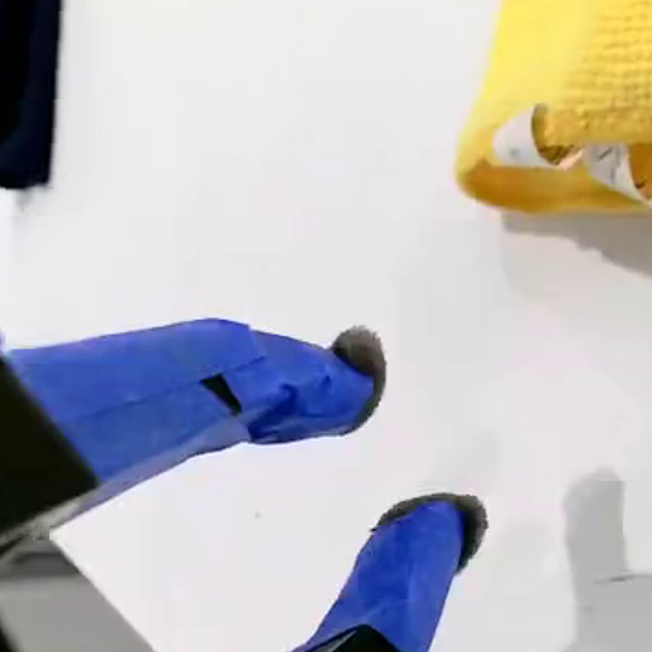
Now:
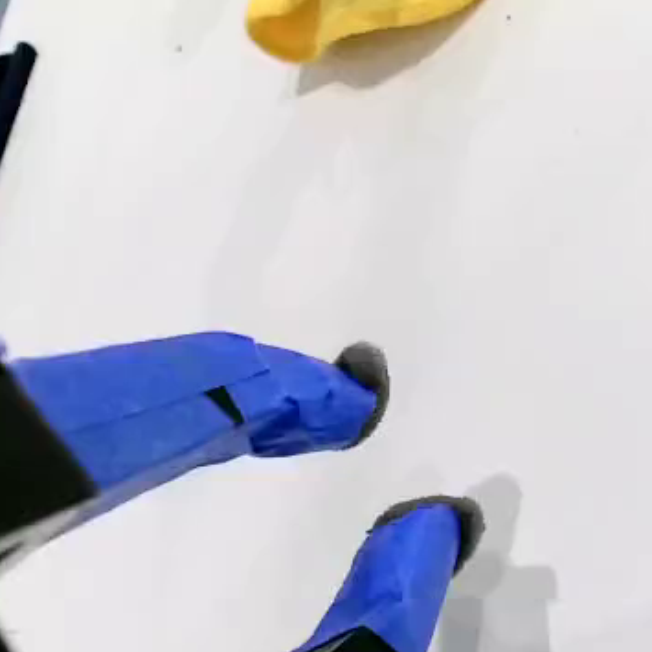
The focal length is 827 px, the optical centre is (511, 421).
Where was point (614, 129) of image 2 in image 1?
out of view
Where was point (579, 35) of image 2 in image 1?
out of view
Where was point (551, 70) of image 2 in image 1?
out of view
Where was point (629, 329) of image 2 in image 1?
out of view
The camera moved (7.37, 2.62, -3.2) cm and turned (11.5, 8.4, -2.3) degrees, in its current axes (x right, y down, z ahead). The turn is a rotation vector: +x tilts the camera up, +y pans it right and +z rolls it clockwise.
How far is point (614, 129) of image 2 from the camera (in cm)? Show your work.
Match in image 1: out of view, so can't triangulate
Depth: about 18.1 cm
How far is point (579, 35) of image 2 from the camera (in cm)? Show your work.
Match in image 1: out of view, so can't triangulate
Depth: about 19.6 cm
